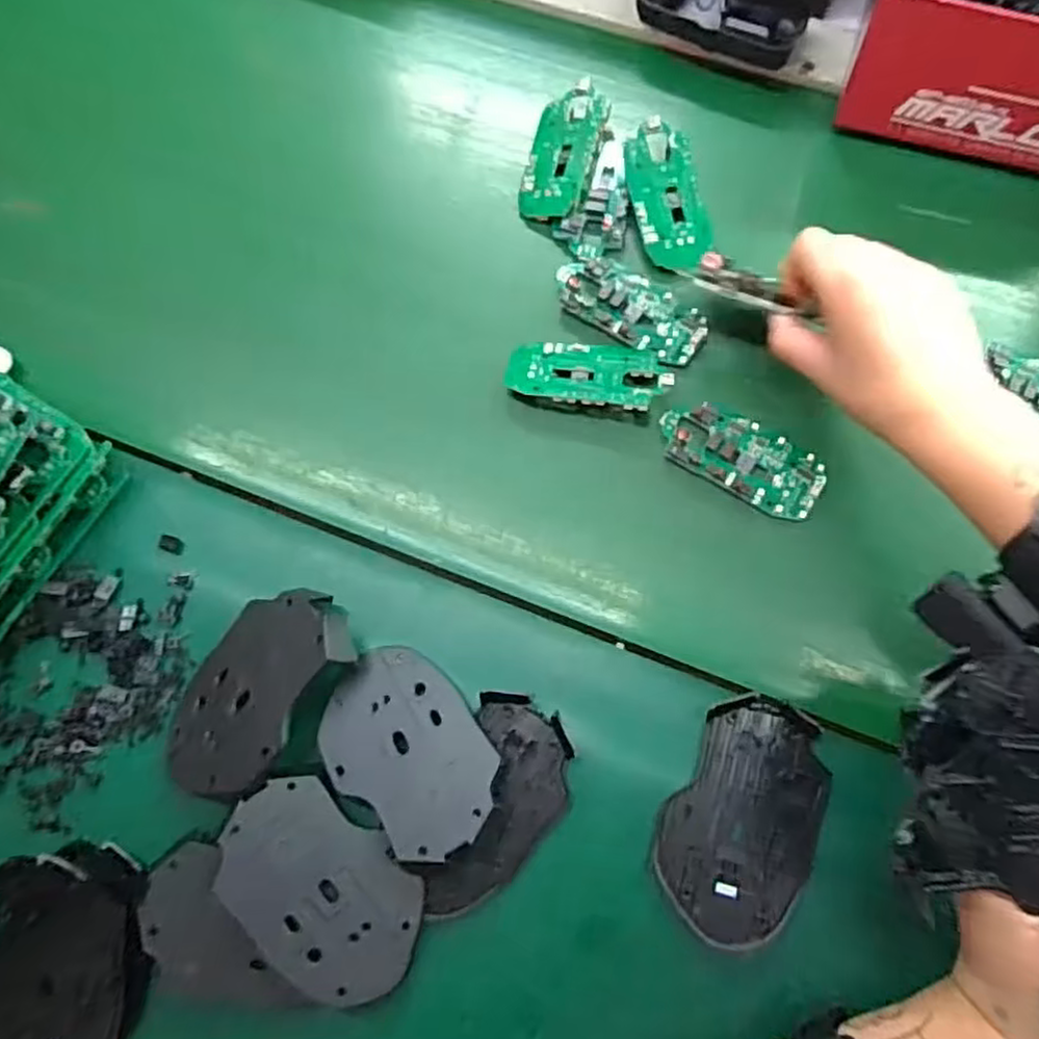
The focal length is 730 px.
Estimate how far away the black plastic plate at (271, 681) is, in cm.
38.5
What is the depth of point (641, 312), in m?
0.448
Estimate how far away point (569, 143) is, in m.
0.475
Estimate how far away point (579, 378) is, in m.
0.434
